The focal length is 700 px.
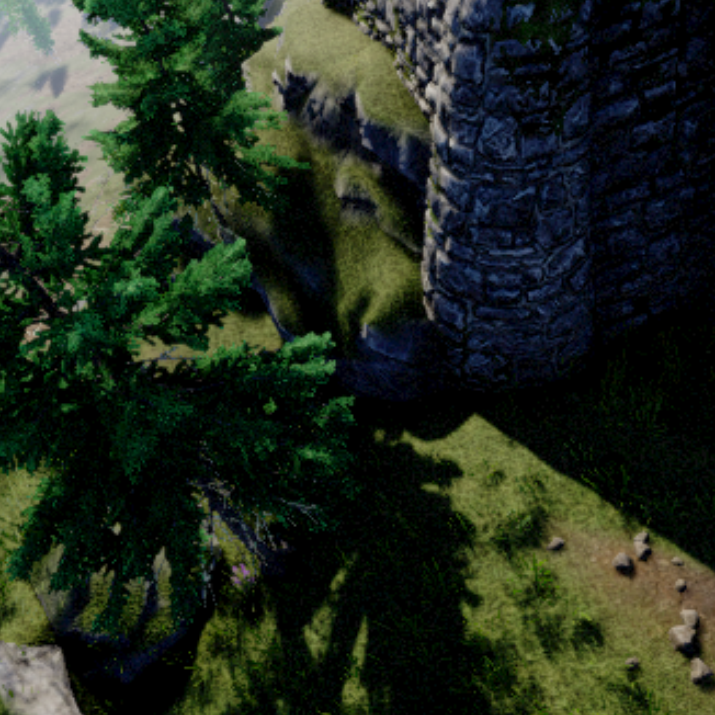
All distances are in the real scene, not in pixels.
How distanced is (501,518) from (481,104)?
23.7 feet

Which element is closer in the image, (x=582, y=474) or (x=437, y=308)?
(x=582, y=474)

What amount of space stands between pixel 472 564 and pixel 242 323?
10342mm

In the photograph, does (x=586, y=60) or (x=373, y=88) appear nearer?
(x=586, y=60)

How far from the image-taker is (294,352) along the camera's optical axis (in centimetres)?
1078

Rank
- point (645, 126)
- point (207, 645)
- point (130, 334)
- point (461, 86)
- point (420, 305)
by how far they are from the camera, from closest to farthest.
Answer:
point (130, 334) → point (461, 86) → point (645, 126) → point (207, 645) → point (420, 305)

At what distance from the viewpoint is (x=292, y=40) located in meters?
19.3

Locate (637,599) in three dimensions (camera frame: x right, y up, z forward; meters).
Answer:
(4.08, -3.49, 11.62)

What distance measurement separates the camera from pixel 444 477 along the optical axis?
14.3 m

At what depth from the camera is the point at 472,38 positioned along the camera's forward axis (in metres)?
11.2

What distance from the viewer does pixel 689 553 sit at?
11.8 meters

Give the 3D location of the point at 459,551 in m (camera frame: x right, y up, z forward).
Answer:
(1.69, -3.27, 13.12)

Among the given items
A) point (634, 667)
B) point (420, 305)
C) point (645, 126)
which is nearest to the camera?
point (634, 667)

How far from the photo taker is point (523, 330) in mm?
14080

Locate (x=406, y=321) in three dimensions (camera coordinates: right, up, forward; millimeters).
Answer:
(993, 866, 15290)

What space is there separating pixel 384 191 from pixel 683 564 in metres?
9.48

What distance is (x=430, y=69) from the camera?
543 inches

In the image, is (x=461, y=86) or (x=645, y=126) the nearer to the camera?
(x=461, y=86)

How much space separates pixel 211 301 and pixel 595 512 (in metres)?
7.68

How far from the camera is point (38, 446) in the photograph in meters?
8.21

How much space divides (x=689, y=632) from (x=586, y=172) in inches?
287

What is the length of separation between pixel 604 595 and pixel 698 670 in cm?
148

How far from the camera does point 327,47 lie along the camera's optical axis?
1792 centimetres
